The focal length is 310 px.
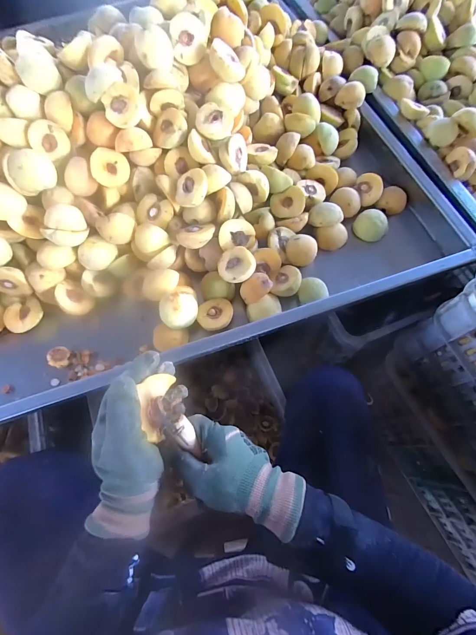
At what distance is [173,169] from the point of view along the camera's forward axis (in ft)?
1.722

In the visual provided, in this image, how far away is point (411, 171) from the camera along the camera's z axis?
1.950 ft

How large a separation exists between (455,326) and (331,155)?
1.385 ft

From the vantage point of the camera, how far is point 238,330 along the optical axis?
455 mm

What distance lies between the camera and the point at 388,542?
28.1cm

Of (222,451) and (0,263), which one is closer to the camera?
(222,451)

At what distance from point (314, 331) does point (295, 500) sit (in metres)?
0.457

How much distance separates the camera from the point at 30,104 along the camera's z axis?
0.484 meters

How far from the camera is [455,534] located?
66.6 cm

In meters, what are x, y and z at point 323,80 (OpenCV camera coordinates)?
(0.183, -0.509, 0.656)

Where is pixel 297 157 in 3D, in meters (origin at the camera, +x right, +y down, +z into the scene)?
(0.117, -0.316, 0.604)

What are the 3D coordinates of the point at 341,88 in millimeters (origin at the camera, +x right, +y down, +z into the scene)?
(217, -478, 639)

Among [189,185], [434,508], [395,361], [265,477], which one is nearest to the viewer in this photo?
[265,477]

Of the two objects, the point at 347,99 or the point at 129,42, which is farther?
the point at 347,99

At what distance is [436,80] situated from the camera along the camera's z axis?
67.0cm

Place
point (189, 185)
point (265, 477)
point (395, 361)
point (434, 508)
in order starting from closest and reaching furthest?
1. point (265, 477)
2. point (189, 185)
3. point (395, 361)
4. point (434, 508)

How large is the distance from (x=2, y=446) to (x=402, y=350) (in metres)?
0.856

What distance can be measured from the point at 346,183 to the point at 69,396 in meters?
0.624

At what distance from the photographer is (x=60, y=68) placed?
19.40 inches

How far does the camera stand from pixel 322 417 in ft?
1.322

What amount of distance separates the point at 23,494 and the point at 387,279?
60.3 cm

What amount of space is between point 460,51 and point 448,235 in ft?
1.544

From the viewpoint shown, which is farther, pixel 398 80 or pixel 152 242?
pixel 398 80
